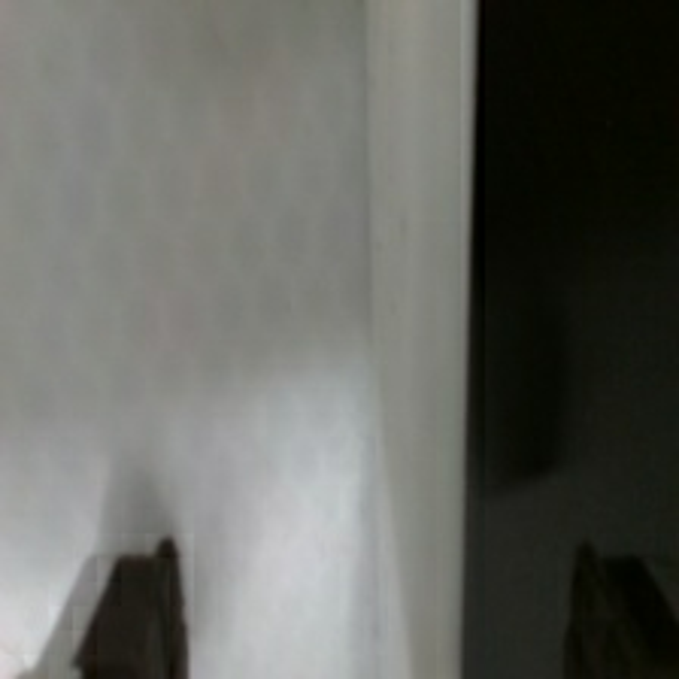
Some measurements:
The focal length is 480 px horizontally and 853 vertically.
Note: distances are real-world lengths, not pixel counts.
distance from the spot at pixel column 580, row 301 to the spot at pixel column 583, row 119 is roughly 19 mm
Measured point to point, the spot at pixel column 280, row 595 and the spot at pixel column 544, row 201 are 68 mm apart.
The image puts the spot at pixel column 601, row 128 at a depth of 87 mm.
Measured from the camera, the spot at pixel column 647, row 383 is 97 mm away.
